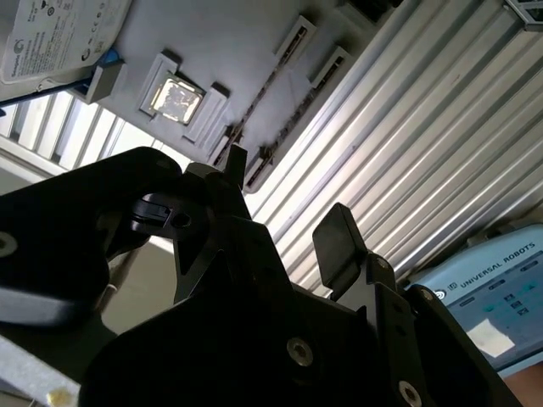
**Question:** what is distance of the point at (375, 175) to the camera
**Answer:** 334 mm

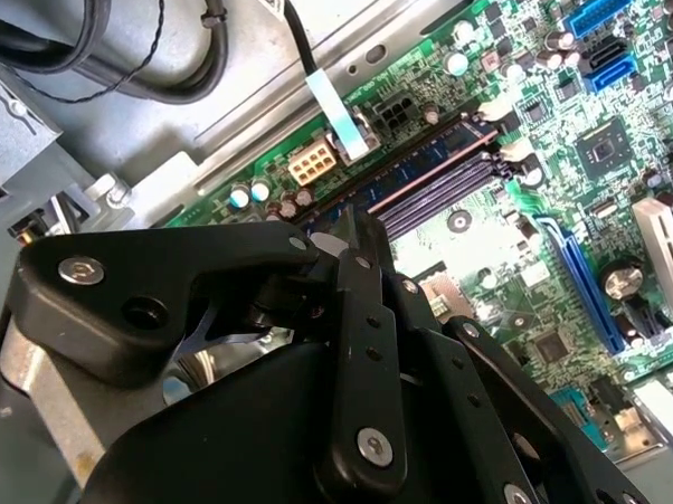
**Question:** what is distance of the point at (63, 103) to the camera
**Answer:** 191 mm

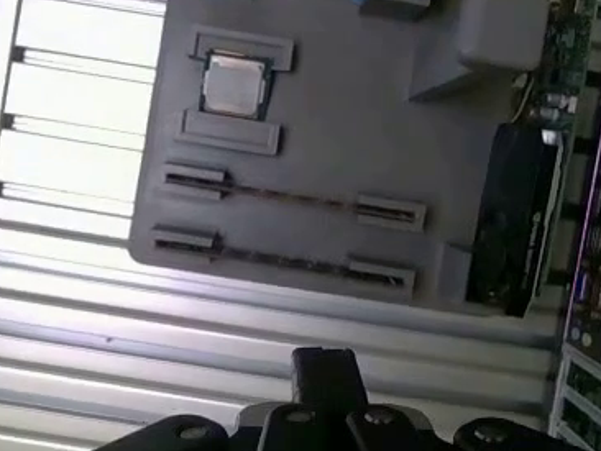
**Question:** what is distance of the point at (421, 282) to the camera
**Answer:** 378 mm

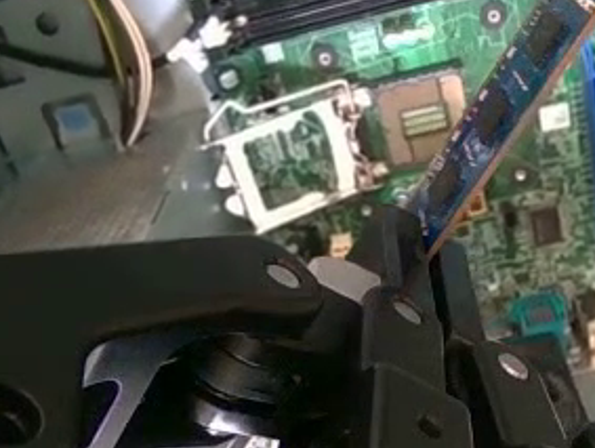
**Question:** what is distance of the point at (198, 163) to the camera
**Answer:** 354 mm

